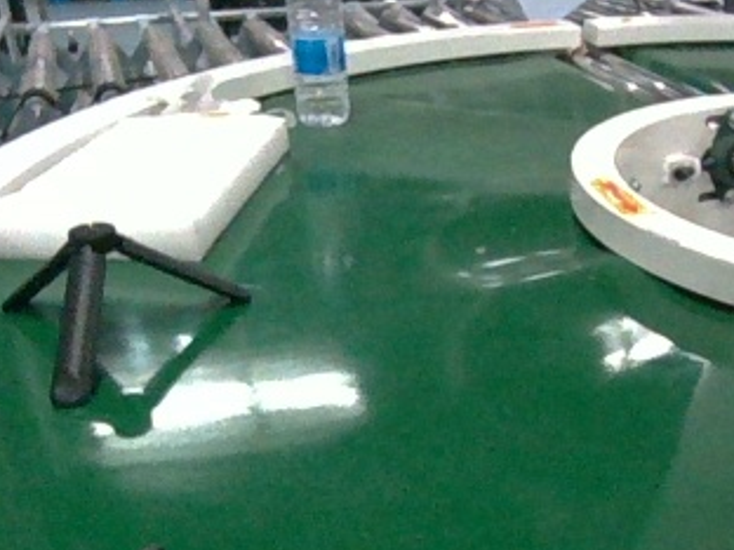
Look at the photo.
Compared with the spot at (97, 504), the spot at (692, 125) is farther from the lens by 45 centimetres.
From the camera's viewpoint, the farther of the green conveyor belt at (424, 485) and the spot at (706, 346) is the spot at (706, 346).
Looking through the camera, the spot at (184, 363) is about 65 centimetres away.
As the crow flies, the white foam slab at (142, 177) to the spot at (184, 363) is 31 centimetres.
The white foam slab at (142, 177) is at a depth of 91 centimetres.
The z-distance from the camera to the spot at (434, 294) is 72 centimetres.
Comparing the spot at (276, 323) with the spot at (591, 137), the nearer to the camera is the spot at (276, 323).
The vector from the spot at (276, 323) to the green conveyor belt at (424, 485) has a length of 23 centimetres.
